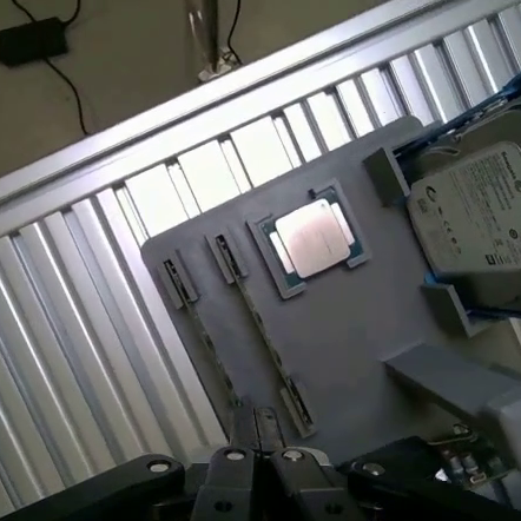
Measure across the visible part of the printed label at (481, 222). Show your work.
True size ~ 5.9 cm
Opposite edges: (458, 163), (501, 270)
Apparent size = sqrt((501 - 458)**2 + (270 - 163)**2) = 115 px
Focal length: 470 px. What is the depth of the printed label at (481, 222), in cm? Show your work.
Depth = focal length * true size / apparent size = 470 * 5.9 / 115 = 24.1 cm
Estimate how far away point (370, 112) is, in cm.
31.8
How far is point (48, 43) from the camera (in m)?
1.149
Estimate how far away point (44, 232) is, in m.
0.324
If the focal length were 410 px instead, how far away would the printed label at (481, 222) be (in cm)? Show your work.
Depth = focal length * true size / apparent size = 410 * 5.9 / 115 = 21.0 cm
